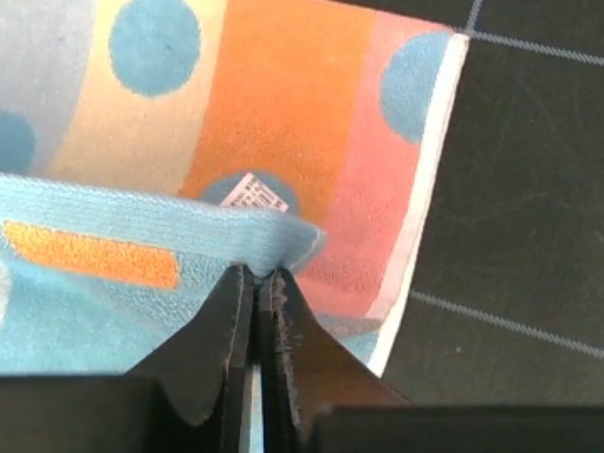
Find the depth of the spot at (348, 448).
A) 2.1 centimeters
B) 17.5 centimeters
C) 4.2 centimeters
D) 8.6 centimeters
C) 4.2 centimeters
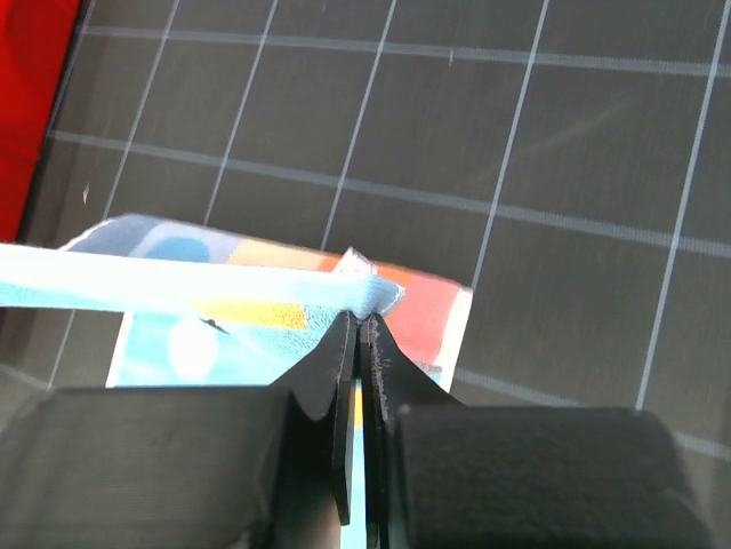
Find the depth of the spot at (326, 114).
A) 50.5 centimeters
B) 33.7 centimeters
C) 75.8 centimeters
B) 33.7 centimeters
